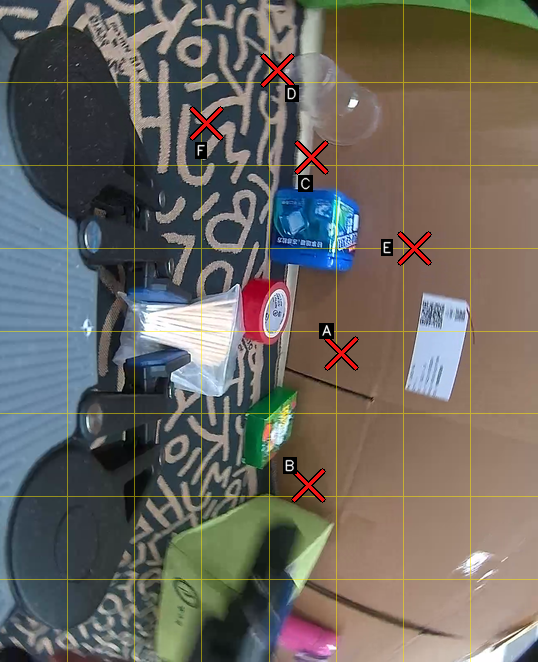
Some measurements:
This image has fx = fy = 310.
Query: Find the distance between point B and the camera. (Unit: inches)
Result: Approx. 12.5 inches.
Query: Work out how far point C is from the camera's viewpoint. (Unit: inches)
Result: Approx. 10.0 inches.
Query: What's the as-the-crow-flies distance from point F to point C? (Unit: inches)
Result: Approx. 5.3 inches.
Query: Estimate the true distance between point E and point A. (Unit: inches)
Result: Approx. 4.5 inches.
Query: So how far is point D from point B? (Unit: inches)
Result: Approx. 16.1 inches.
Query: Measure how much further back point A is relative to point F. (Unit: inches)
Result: Approx. 4.7 inches.
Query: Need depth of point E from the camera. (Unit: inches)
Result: Approx. 8.6 inches.
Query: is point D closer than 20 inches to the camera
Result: Yep.
